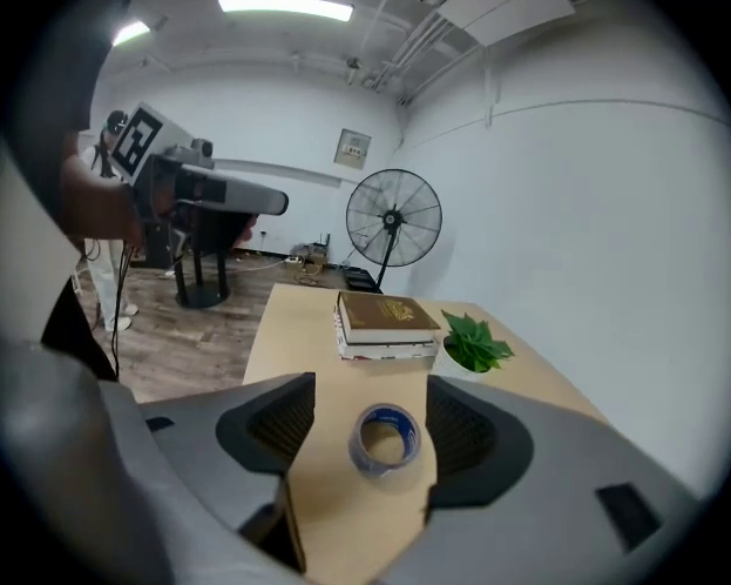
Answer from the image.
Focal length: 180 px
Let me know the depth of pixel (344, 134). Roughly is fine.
204 centimetres.
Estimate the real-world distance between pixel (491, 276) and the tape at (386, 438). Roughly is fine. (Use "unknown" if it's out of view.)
110 centimetres.
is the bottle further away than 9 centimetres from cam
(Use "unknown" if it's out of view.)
unknown
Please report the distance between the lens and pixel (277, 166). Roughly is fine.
208 centimetres.
